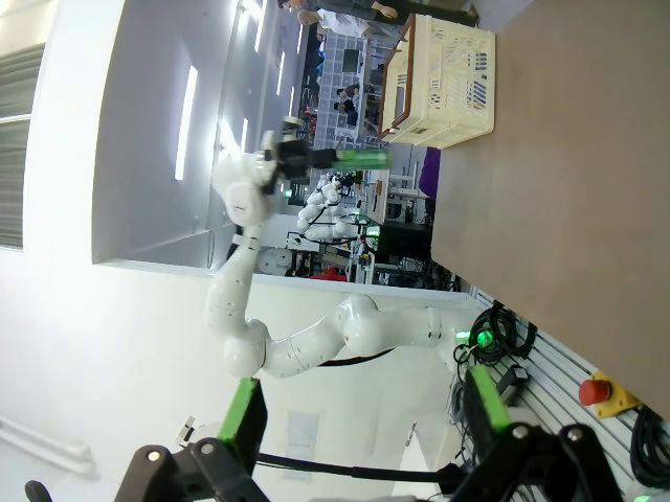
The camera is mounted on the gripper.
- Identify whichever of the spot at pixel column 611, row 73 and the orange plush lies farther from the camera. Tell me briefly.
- I can't tell, because I don't see any orange plush.
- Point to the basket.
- column 441, row 80
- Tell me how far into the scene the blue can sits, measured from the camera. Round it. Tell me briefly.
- I'd need a view that shows the blue can, and this one doesn't.
